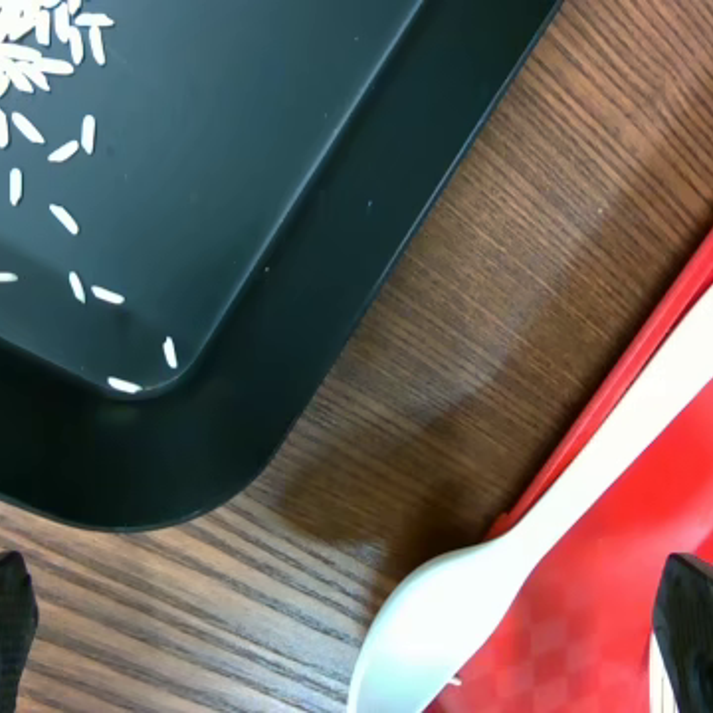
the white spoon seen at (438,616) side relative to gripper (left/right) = right
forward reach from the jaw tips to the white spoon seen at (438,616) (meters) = 0.036
